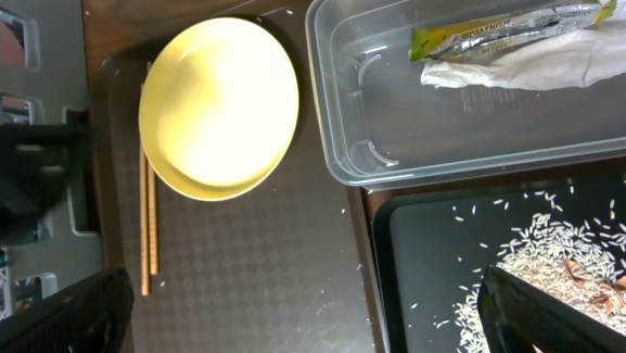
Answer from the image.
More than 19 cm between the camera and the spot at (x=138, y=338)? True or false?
true
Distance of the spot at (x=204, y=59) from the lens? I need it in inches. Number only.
14.6
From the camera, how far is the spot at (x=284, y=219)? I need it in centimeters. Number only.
34.4
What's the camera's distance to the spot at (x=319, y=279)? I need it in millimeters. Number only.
332
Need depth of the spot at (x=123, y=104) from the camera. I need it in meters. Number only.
0.408
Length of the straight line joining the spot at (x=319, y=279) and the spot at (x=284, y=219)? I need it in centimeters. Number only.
6.5
